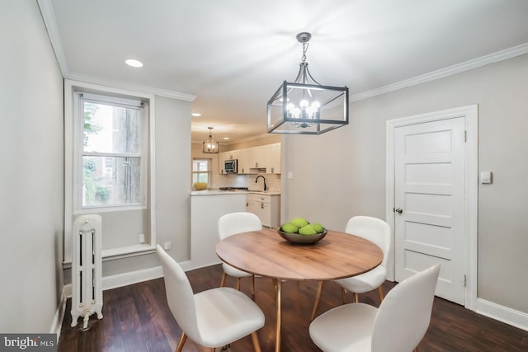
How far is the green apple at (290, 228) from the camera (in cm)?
191.9
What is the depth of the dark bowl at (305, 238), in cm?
182.4
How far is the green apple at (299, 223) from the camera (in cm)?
197.5
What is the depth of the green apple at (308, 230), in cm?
183.7
